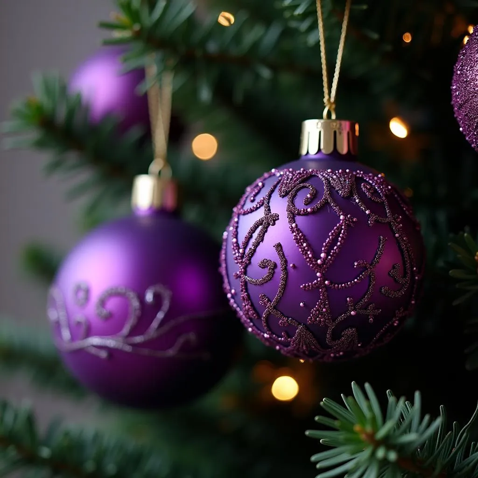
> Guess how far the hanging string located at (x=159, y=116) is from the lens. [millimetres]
382mm
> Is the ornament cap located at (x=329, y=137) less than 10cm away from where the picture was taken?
no
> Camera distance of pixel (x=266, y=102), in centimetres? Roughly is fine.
39cm
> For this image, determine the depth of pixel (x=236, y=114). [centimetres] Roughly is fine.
39cm
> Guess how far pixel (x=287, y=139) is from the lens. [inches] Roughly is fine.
16in
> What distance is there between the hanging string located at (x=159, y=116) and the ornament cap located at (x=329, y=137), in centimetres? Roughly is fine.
12cm
